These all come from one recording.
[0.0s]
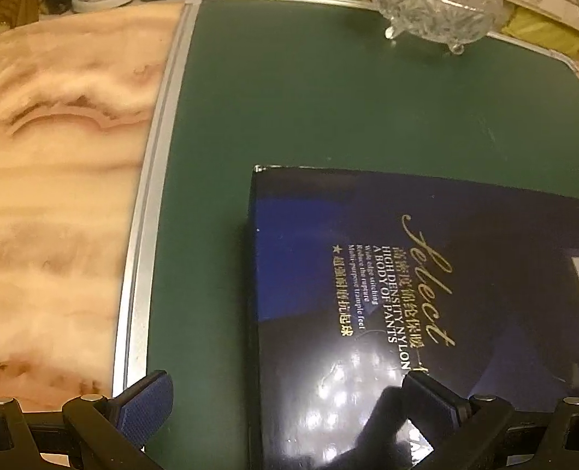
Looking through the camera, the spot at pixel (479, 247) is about 19 cm away.
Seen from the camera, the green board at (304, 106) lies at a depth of 31 cm.
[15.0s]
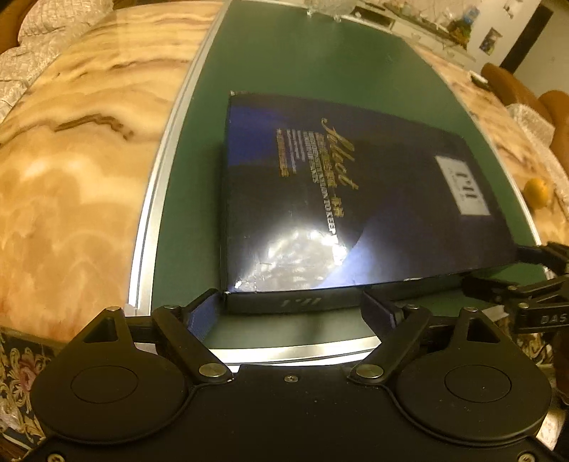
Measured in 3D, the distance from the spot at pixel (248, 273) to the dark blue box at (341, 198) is 7 cm.
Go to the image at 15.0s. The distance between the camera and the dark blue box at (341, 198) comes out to 16 cm.
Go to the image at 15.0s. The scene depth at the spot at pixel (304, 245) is 14 cm.
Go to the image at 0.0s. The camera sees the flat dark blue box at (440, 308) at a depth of 17 cm.
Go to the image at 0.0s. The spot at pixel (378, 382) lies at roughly 15 cm from the camera.
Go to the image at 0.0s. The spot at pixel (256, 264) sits 17 cm from the camera.
